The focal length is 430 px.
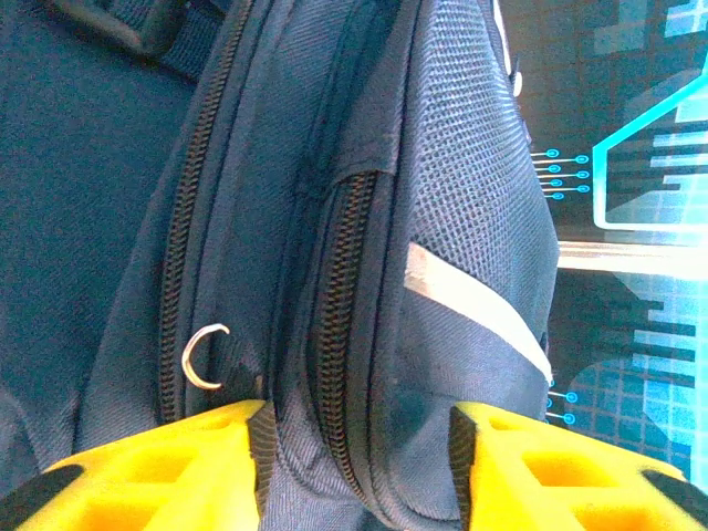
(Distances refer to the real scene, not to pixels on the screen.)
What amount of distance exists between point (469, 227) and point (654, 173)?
660 millimetres

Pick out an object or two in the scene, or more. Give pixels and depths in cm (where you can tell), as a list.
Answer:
- backpack (443, 166): 9.4 cm
- metal ring (205, 356)

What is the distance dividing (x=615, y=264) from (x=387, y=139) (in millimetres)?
836

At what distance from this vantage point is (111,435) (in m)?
0.11

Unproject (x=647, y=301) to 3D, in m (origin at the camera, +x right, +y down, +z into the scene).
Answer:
(0.514, 0.064, 0.745)

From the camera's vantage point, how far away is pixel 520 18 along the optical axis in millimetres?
465

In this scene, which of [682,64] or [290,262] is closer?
[290,262]

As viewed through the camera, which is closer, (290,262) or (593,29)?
(290,262)

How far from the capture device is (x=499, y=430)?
0.250 ft

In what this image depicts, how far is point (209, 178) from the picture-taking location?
90 millimetres

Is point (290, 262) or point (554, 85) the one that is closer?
point (290, 262)

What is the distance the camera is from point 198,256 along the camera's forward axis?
91mm

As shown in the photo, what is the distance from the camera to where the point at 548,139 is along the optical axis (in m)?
0.61

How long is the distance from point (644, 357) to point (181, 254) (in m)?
0.84

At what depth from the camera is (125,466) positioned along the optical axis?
0.218 ft

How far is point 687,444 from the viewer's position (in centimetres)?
65.5

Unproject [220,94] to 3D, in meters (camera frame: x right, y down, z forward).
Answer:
(-0.028, -0.036, 0.090)

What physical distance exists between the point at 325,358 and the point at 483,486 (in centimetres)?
3.7
